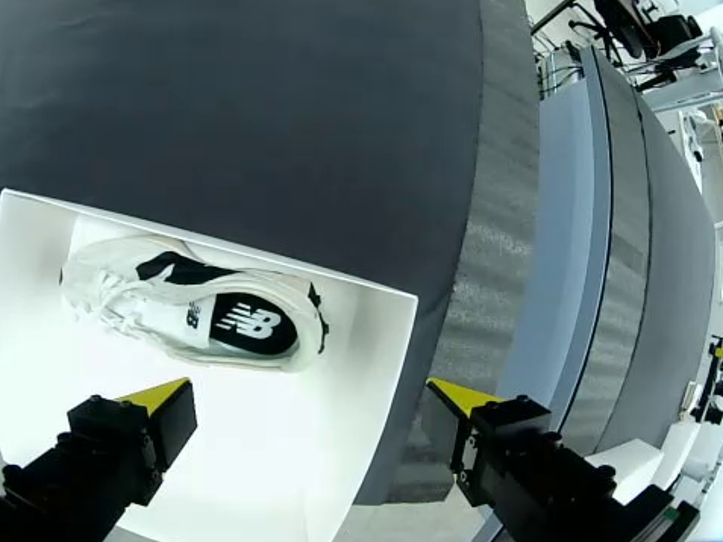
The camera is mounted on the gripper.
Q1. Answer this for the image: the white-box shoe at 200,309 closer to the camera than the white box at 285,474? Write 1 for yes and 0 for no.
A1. 1

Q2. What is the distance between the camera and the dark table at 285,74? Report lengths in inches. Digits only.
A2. 13.1

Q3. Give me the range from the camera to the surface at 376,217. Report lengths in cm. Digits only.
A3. 36.6

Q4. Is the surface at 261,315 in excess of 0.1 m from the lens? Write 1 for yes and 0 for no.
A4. 1

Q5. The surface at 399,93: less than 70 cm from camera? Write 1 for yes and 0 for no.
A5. 1

